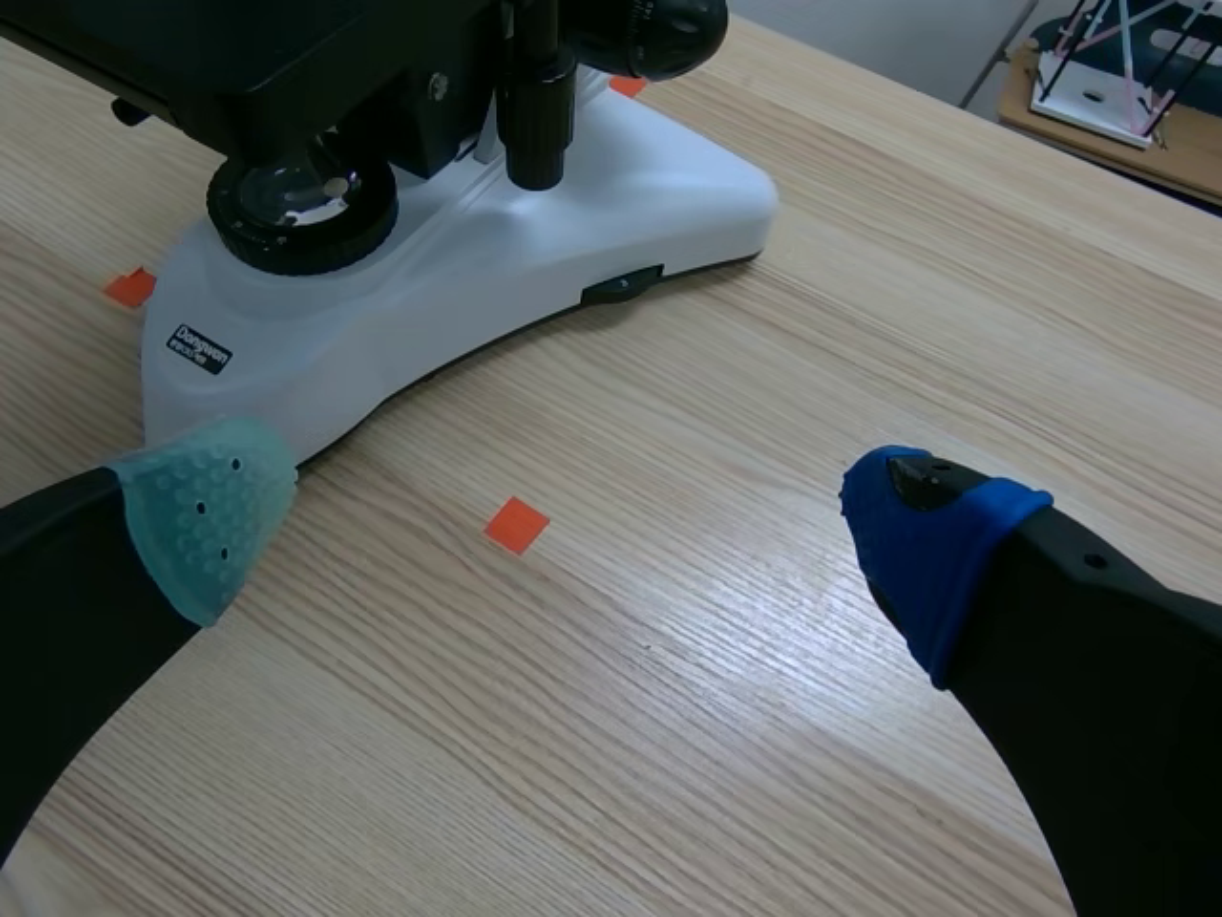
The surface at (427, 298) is 6 cm above the table.
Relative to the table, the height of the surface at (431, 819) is 0 cm.
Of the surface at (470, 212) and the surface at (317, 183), the surface at (317, 183) is higher.
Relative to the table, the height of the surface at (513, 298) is 3 cm.
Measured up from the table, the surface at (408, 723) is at 0 cm.
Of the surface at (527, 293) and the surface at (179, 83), the surface at (179, 83) is higher.
